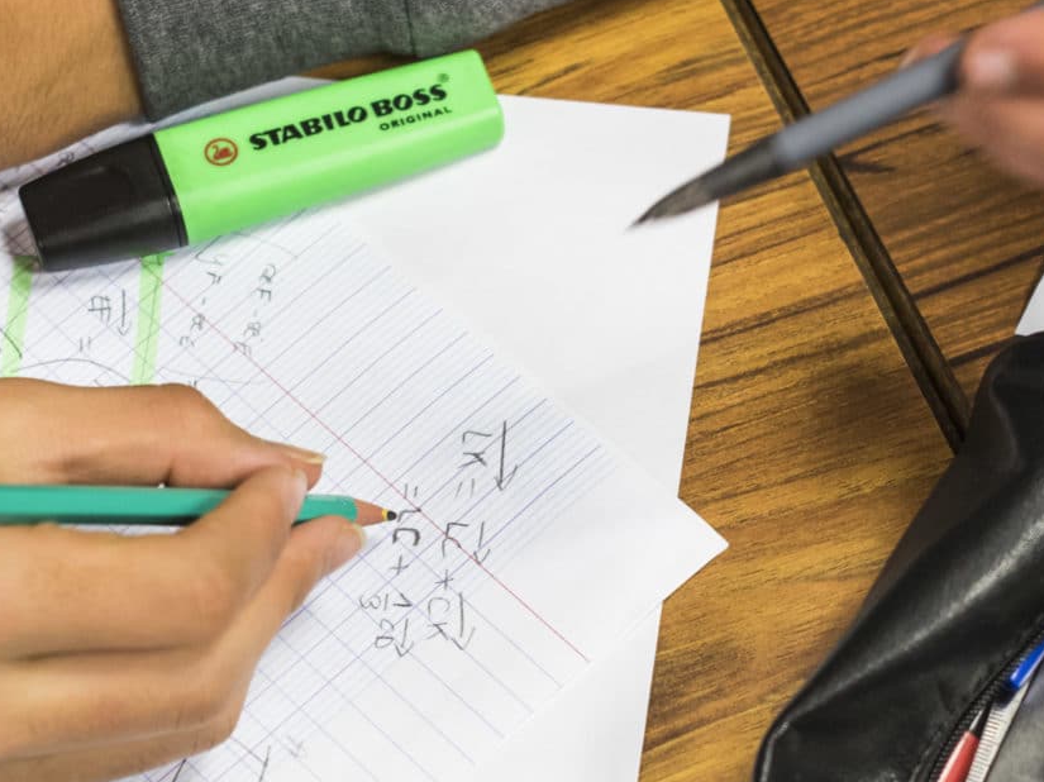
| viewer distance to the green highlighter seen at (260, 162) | 0.536 meters |
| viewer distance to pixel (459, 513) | 0.508 meters |
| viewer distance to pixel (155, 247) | 0.537 meters |
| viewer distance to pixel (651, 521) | 0.506 meters |
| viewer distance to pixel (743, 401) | 0.517 meters |
